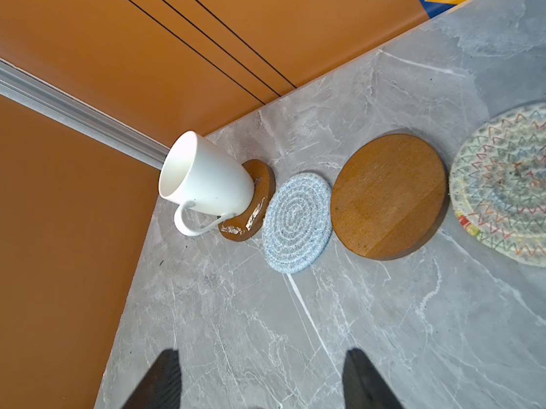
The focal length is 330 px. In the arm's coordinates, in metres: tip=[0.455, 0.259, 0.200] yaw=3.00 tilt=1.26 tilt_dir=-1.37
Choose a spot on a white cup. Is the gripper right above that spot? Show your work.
White cup: at (204, 182)
Where the gripper would land: (485, 401)
Gap right in the picture ≈ -0.187 m
Gap up in the picture ≈ 0.204 m
Picture right, in the arm's axes = (cos(yaw), sin(yaw)) = (cos(3.00), sin(3.00)) = (-0.990, 0.141)
Picture up, in the arm's axes = (-sin(yaw), cos(yaw)) = (-0.141, -0.990)
Move = gap right × picture right + gap up × picture up = -0.187 × (-0.990, 0.141) + 0.204 × (-0.141, -0.990) = (0.156, -0.228) m
Target = tip + move = (0.455, 0.259) + (0.156, -0.228) = (0.611, 0.031) m
Length of the move = √(0.156² + (-0.228)²) = 0.276 m
Lined up (within 0.02 m)? 0.276 ≥ 0.02, so no
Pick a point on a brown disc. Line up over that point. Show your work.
Brown disc: at (390, 190)
Where the gripper would land: (485, 401)
Gap right in the picture ≈ -0.017 m
Gap up in the picture ≈ 0.147 m
Picture right, in the arm's axes = (cos(yaw), sin(yaw)) = (cos(3.00), sin(3.00)) = (-0.990, 0.141)
Picture up, in the arm's axes = (-sin(yaw), cos(yaw)) = (-0.141, -0.990)
Move = gap right × picture right + gap up × picture up = -0.017 × (-0.990, 0.141) + 0.147 × (-0.141, -0.990) = (-0.004, -0.148) m
Target = tip + move = (0.455, 0.259) + (-0.004, -0.148) = (0.451, 0.111) m
Length of the move = √((-0.004)² + (-0.148)²) = 0.148 m
Lined up to begin with (within 0.02 m)? 0.148 ≥ 0.02, so no
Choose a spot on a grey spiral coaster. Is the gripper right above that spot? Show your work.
Grey spiral coaster: at (298, 228)
Where the gripper would land: (485, 401)
Gap right in the picture ≈ -0.126 m
Gap up in the picture ≈ 0.157 m
Picture right, in the arm's axes = (cos(yaw), sin(yaw)) = (cos(3.00), sin(3.00)) = (-0.990, 0.141)
Picture up, in the arm's axes = (-sin(yaw), cos(yaw)) = (-0.141, -0.990)
Move = gap right × picture right + gap up × picture up = -0.126 × (-0.990, 0.141) + 0.157 × (-0.141, -0.990) = (0.103, -0.173) m
Target = tip + move = (0.455, 0.259) + (0.103, -0.173) = (0.558, 0.086) m
Length of the move = √(0.103² + (-0.173)²) = 0.201 m
Lined up (within 0.02 m)? 0.201 ≥ 0.02, so no
